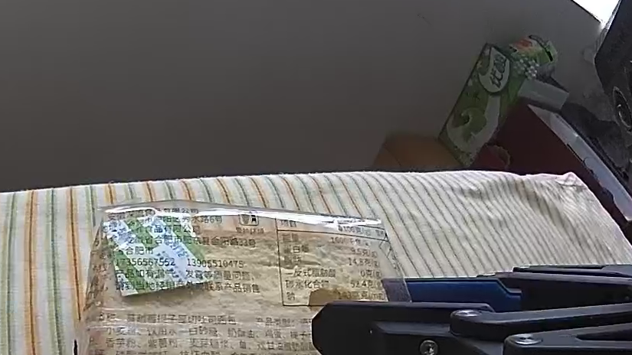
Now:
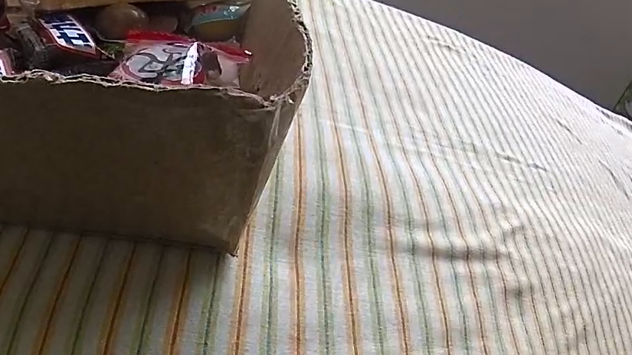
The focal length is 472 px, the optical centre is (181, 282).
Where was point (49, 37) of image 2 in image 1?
out of view
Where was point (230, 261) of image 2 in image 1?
out of view
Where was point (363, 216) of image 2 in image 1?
out of view
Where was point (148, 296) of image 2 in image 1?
out of view
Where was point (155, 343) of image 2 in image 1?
out of view
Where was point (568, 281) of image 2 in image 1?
out of view
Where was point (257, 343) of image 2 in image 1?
out of view
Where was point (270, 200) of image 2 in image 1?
out of view
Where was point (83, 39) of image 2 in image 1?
out of view
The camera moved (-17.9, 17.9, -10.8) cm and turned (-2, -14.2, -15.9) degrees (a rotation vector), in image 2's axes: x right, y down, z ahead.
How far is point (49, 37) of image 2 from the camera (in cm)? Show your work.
Same point in image 1: out of view, so can't triangulate
Depth ≈ 17.3 cm
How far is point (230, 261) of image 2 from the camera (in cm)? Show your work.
Same point in image 1: out of view, so can't triangulate
Depth ≈ 15.1 cm
